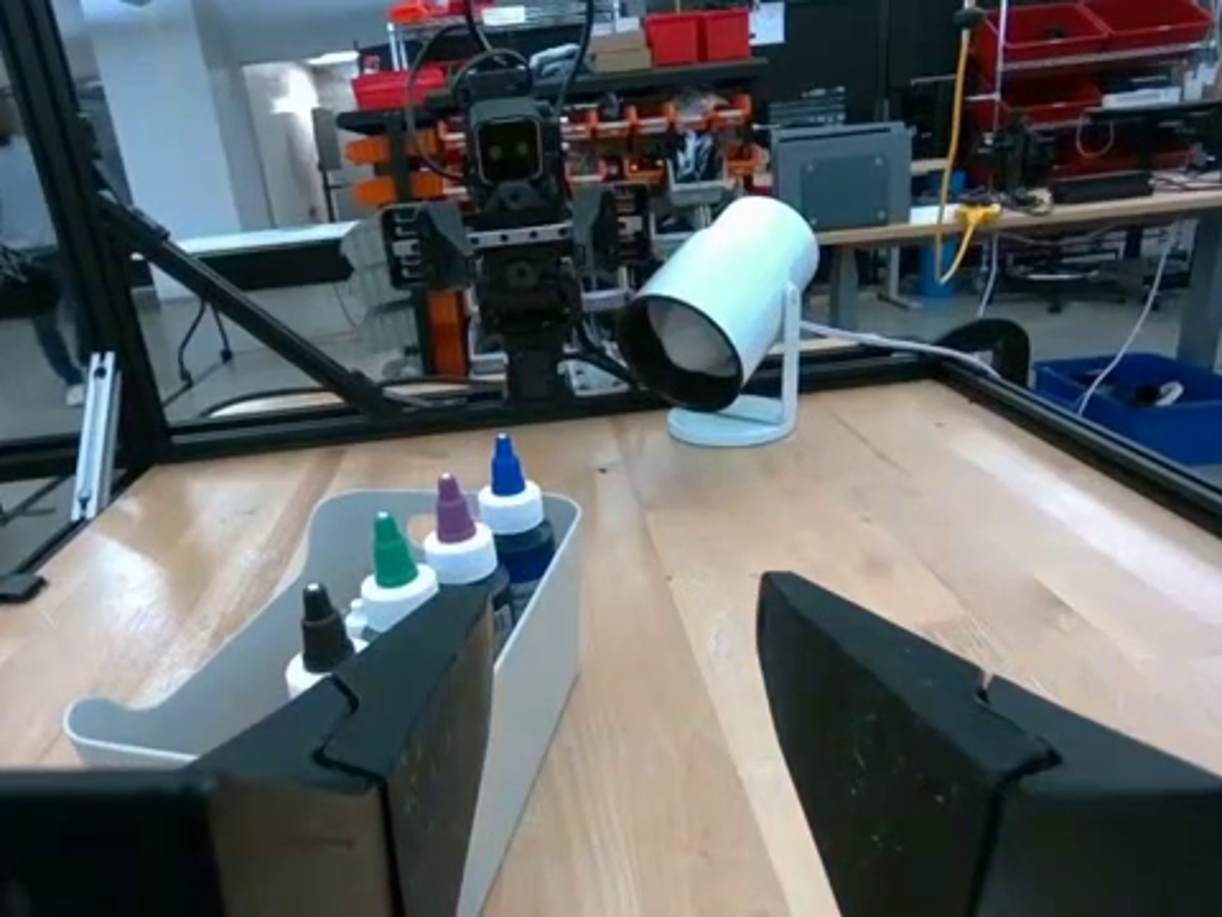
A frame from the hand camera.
<question>How much is the width of the white lamp seen at (x=716, y=301)? In cm, please. Leave out the unit.</question>
<answer>11.9</answer>
<question>What's the biggest dimension of the white lamp seen at (x=716, y=301)? In cm, please. Leave out the unit.</question>
<answer>17.7</answer>
<question>Who's closer to the camera, the blue bottle seen at (x=507, y=500) or the white lamp seen at (x=716, y=301)?</question>
<answer>blue bottle</answer>
